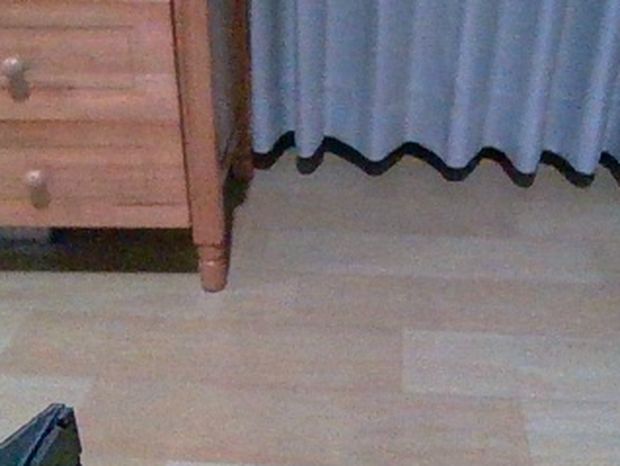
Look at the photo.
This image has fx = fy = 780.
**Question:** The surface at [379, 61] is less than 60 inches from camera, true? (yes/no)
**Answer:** yes

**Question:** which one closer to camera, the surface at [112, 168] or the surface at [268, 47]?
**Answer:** the surface at [112, 168]

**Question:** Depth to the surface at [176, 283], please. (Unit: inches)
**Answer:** about 43.9 inches

